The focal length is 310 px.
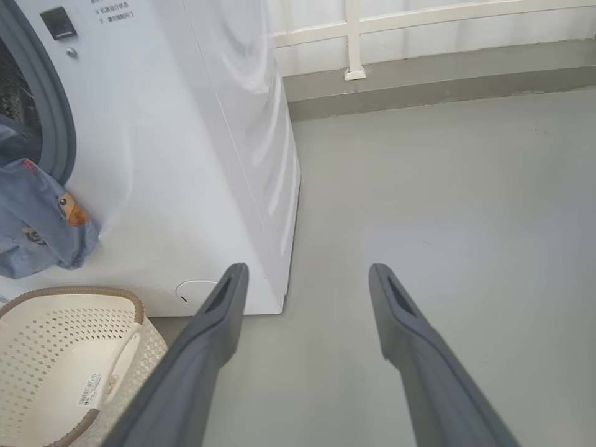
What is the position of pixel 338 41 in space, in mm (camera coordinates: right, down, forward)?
(141, -628, 1042)

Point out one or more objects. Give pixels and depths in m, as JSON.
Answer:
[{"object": "white rail", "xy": [355, 44], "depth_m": 0.967}, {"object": "basket", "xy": [38, 359], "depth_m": 0.517}]

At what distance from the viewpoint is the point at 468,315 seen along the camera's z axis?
1.554 ft

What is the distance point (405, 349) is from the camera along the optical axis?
0.238 ft

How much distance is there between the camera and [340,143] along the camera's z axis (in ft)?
2.995

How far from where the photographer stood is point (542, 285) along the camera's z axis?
0.484 meters

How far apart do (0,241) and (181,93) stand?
337 millimetres

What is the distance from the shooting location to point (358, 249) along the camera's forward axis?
0.613 metres

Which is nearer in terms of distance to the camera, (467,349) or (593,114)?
(467,349)

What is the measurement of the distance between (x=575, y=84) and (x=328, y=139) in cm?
77.6

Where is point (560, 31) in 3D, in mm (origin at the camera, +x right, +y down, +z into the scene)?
(918, -672, 1013)

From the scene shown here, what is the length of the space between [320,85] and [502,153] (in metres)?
0.612

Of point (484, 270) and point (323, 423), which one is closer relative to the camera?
point (323, 423)

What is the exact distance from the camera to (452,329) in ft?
1.517

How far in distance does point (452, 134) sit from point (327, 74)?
0.520 meters

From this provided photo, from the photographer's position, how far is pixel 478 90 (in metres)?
0.945

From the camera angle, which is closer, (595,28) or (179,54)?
(179,54)

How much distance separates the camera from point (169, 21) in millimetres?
233
